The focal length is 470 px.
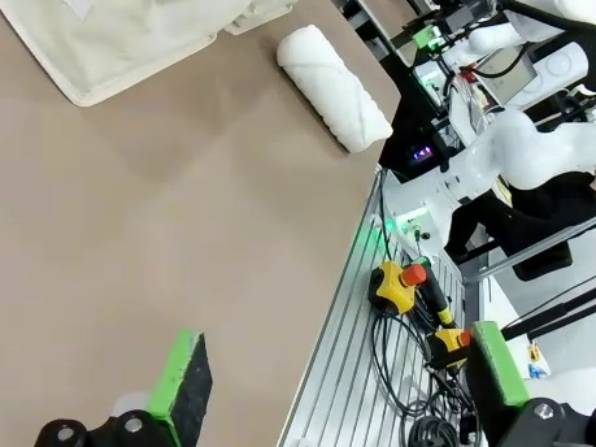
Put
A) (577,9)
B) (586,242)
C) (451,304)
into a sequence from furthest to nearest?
(586,242), (451,304), (577,9)

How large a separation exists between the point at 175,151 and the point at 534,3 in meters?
0.62

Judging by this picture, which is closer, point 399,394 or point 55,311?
point 55,311

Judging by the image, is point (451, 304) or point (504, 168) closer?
point (504, 168)

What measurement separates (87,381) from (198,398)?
203mm

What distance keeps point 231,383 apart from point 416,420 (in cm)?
56.9

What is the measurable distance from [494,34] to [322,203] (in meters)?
1.59

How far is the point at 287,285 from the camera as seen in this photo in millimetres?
486

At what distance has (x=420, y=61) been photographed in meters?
2.11

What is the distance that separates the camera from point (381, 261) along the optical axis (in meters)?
0.98

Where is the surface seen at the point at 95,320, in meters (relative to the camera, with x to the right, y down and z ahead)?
(-0.144, 0.069, 0.309)

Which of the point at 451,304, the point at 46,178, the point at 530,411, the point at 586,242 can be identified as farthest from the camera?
the point at 586,242

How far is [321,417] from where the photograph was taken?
0.64 metres

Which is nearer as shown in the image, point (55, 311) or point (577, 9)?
point (55, 311)

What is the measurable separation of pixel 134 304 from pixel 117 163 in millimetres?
126

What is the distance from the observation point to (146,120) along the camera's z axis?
433 mm

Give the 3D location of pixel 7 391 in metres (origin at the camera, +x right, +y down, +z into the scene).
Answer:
(-0.178, 0.102, 0.237)

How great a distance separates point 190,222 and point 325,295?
7.29 inches

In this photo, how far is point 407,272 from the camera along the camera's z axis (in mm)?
869

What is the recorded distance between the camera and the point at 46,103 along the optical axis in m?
0.35

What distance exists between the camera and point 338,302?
800 millimetres

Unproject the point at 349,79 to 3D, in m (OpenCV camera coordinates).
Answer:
(0.076, -0.216, 0.684)

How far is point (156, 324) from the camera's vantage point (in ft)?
1.14
